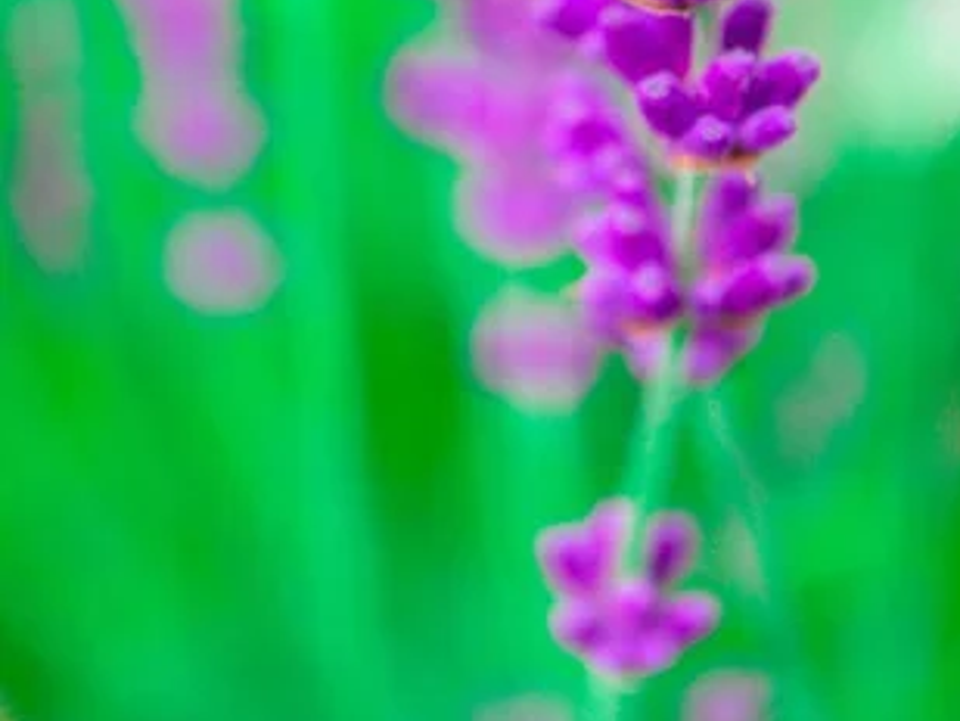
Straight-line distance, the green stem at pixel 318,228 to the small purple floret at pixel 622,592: 6.2cm.
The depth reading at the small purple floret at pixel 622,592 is 21.3cm.
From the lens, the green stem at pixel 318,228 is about 26.6cm away.
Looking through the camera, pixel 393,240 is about 33.3cm away.
